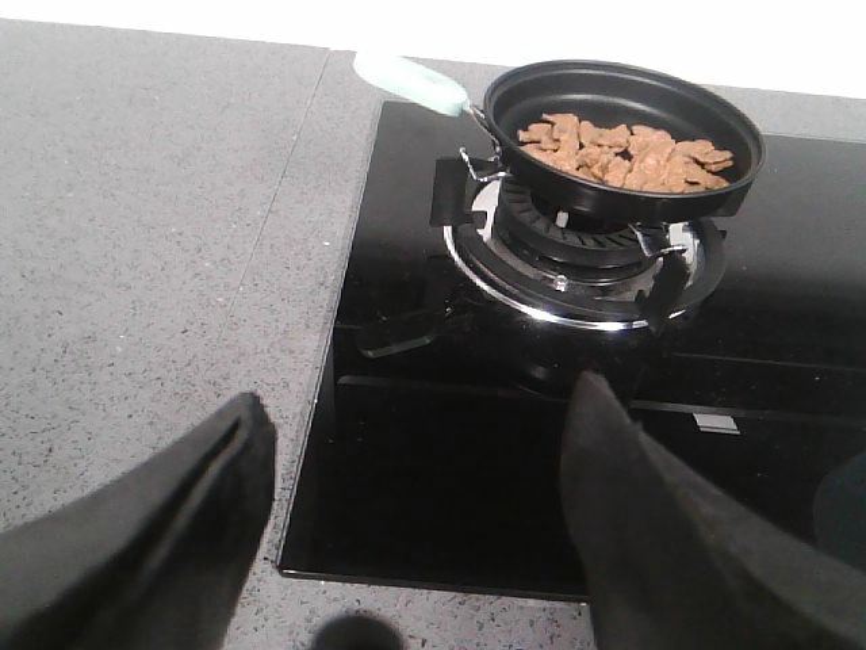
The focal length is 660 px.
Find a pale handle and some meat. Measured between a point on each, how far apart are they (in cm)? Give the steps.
Pale handle: pixel (403, 77), depth ≈ 35.3 cm
Meat: pixel (639, 156), depth ≈ 39.2 cm
Gap in the image plane ≈ 14.1 cm
Depth gap = 39.2 − 35.3 = 3.9 cm
Distance = √(gap in the image plane² + depth gap²) = √(14.1² + 3.9²) = 14.6 cm
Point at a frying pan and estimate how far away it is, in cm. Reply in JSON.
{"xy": [609, 94], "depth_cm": 45.7}
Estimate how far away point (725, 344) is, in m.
0.385
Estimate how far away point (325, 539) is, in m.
0.285
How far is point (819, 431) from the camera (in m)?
0.344
